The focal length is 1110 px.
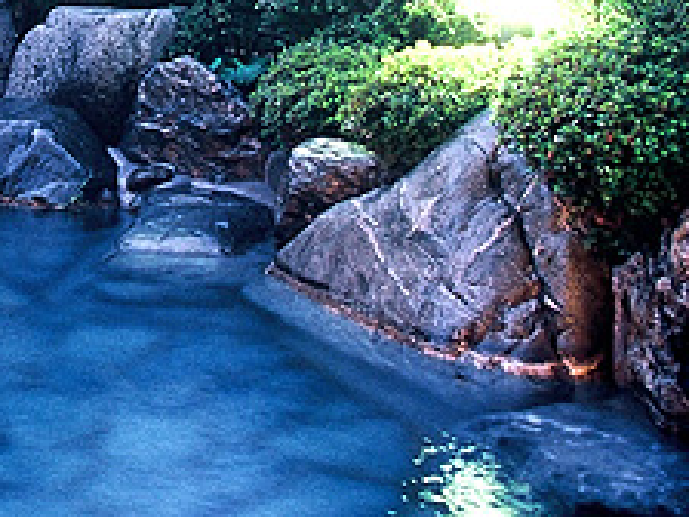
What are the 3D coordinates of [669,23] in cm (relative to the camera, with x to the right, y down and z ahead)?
(207, -159, 806)

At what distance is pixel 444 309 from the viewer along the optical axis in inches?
359

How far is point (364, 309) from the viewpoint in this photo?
9.69m

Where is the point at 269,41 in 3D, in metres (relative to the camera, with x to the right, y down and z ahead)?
(-1.04, -3.05, 15.75)

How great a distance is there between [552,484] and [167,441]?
87.8 inches

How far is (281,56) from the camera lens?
45.3 feet

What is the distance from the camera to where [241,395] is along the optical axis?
8075 millimetres

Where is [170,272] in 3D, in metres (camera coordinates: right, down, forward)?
(-1.69, 0.15, 10.92)

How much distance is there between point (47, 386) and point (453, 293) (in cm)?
320

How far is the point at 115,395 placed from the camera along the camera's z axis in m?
7.88

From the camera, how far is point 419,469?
720 cm

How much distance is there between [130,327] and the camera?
929 centimetres

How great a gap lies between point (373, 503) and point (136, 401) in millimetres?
1925

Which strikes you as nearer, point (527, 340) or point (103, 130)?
point (527, 340)

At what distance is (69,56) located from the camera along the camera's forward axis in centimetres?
1520

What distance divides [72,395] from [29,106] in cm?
763

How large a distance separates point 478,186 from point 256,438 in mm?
3027

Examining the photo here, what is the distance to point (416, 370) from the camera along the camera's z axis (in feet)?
28.7

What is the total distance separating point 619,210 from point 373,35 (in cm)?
564
